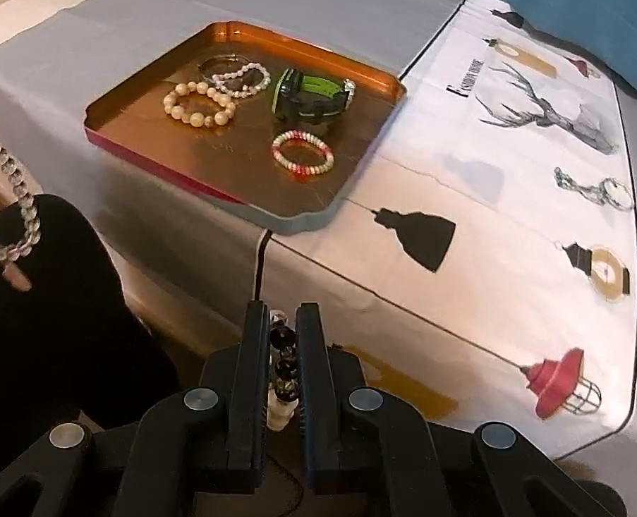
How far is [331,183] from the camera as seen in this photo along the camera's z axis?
13.97 inches

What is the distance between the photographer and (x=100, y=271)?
35.8 centimetres

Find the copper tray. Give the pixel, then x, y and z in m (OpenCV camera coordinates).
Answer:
(327, 211), at (0.007, -0.034, 0.315)

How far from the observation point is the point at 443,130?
0.420 meters

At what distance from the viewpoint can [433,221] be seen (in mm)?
345

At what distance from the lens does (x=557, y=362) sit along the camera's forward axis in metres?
0.282

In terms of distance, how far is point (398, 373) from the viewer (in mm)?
340

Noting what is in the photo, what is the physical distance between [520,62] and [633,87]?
0.290 meters

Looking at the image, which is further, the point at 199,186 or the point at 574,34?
the point at 574,34

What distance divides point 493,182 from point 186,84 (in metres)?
0.318

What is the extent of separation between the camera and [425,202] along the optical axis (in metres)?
0.356

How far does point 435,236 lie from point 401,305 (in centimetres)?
7.2

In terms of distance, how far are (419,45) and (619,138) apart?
31.8cm

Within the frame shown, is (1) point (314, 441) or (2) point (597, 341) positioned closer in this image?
(1) point (314, 441)

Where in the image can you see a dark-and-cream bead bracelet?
(283,374)

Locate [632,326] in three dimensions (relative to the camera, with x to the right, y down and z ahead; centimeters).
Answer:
(27.6, 7.0, 30.7)

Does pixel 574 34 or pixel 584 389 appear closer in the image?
pixel 584 389

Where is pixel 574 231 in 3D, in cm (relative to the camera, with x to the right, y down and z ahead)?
(24.5, -1.7, 36.3)

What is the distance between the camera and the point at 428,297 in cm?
30.4
